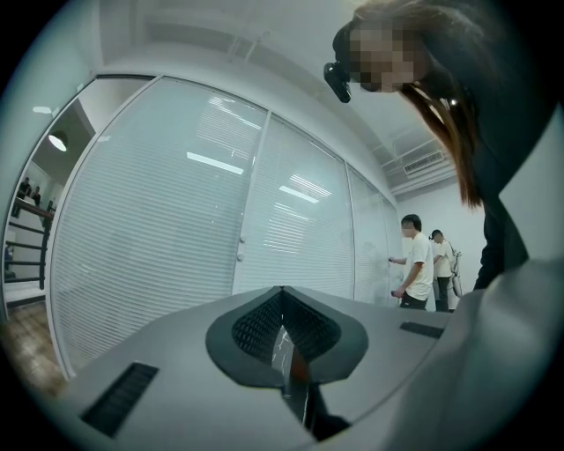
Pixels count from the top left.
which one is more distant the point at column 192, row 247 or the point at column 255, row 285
The point at column 255, row 285
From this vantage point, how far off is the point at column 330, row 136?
58.7 in
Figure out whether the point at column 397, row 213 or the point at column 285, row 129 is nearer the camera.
The point at column 285, row 129
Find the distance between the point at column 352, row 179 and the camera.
58.9 in
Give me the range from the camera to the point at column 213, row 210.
25.8 in
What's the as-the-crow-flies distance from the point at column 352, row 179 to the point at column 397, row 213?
79.1 in
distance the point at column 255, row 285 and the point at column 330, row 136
73.7 in
